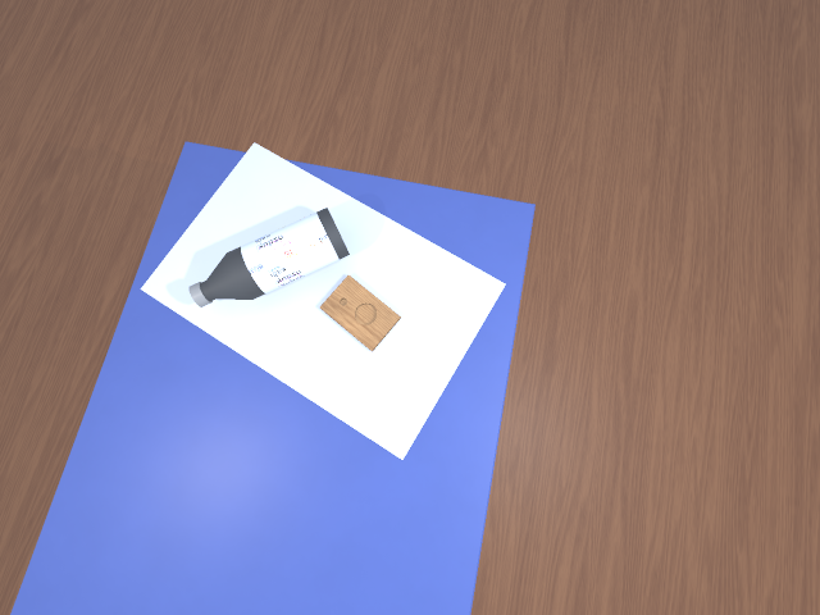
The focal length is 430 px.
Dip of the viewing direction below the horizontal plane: 77 degrees
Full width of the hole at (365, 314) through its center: 2.9 centimeters
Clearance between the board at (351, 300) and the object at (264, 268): 2.3 centimeters
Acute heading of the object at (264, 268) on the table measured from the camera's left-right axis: 26 degrees
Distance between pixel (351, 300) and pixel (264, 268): 11.5 centimeters
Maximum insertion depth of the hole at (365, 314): 0.5 centimeters
